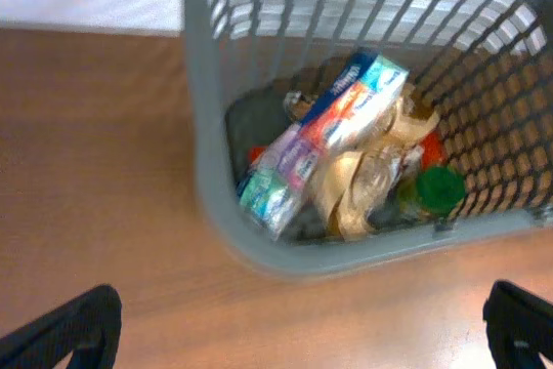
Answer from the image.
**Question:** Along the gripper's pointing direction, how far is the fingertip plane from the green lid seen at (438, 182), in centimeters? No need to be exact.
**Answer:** 35

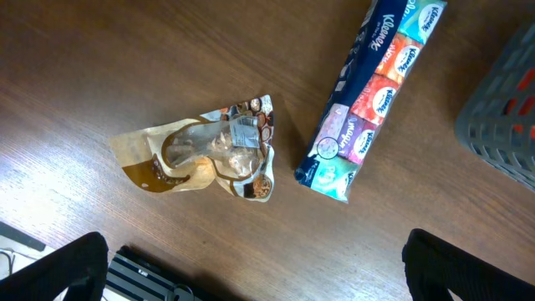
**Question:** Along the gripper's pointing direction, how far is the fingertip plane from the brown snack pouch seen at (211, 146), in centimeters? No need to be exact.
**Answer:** 25

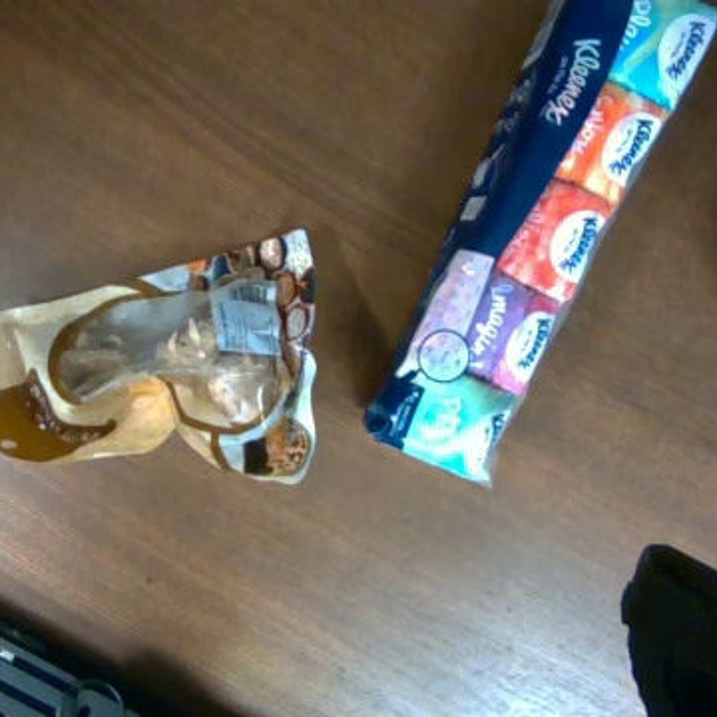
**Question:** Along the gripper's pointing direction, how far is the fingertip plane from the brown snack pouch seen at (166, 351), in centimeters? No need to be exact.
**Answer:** 25

